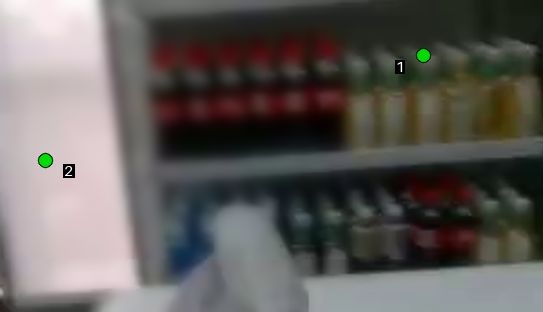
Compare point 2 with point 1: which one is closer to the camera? point 1
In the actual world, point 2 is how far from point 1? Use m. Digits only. 1.27
